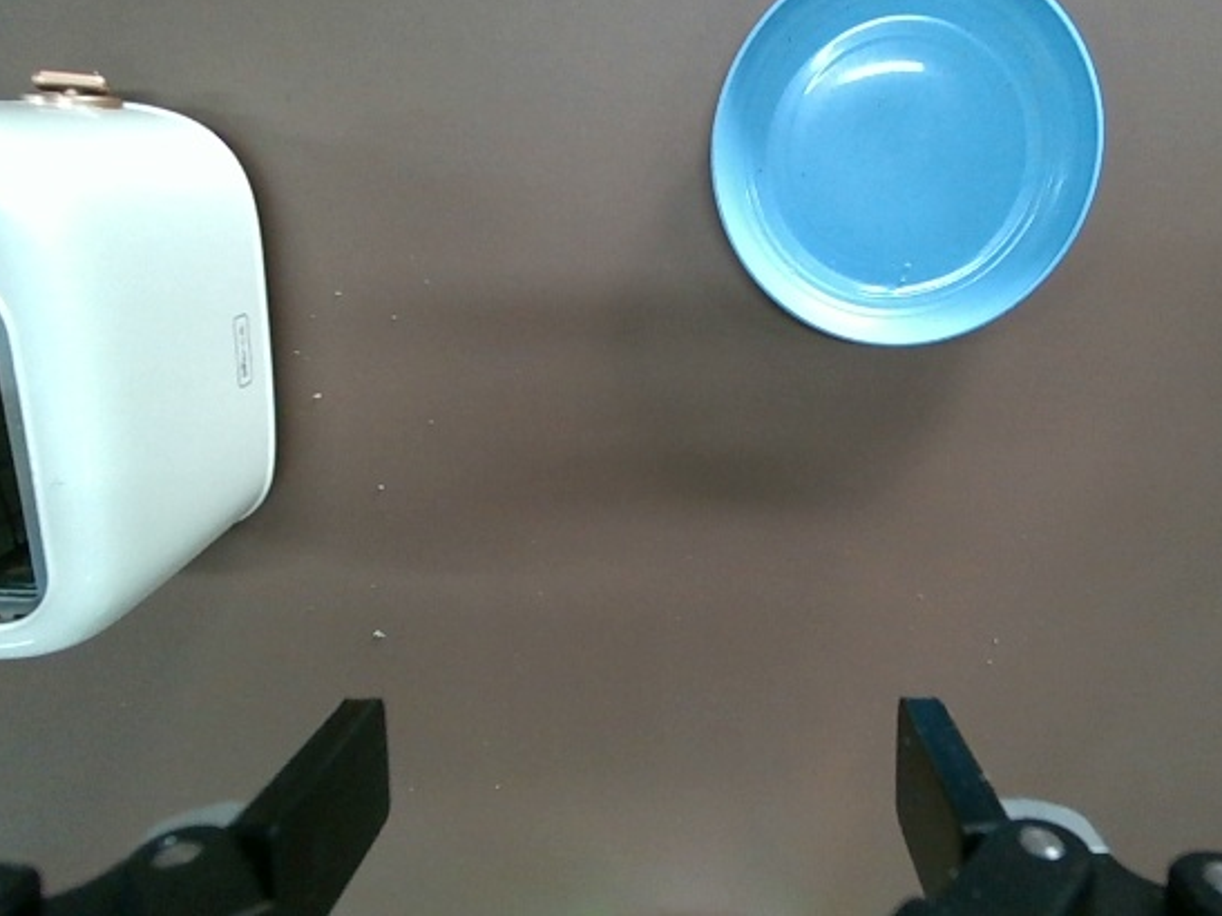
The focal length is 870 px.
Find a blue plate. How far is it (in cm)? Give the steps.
Position in the image: (908, 139)
Edges: (711, 145), (1104, 145)
Size in the image = 1104 - 711 = 393 px
True size ≈ 19.8 cm
Distance from the camera = focal length × true size / size in the image = 870 × 19.8 / 393 = 43.8 cm
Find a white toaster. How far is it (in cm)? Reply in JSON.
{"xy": [135, 380], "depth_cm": 35.7}
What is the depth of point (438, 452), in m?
0.51
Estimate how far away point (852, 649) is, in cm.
55.0
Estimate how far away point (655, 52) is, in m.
0.44
